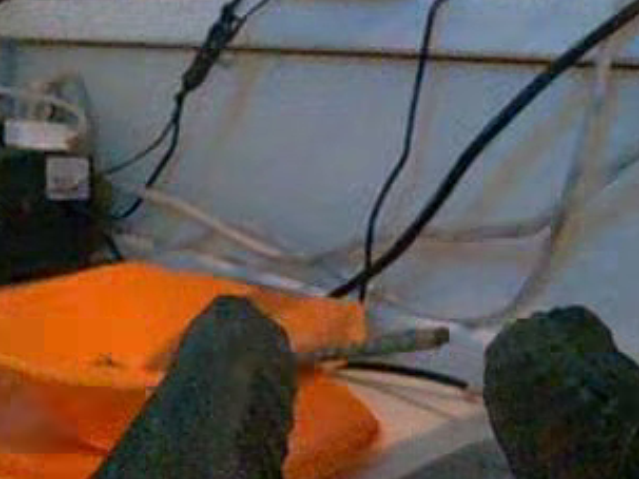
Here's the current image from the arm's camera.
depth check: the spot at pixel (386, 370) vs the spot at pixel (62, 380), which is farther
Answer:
the spot at pixel (386, 370)
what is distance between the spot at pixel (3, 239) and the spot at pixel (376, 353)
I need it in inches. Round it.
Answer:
17 inches
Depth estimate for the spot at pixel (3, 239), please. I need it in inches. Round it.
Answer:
25 inches
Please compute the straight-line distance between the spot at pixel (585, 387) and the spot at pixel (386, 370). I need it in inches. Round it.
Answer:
17 inches
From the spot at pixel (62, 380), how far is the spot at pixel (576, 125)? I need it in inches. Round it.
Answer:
11 inches
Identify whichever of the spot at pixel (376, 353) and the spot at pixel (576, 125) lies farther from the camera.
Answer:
the spot at pixel (576, 125)
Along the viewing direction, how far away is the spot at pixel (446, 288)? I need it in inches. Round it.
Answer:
20 inches
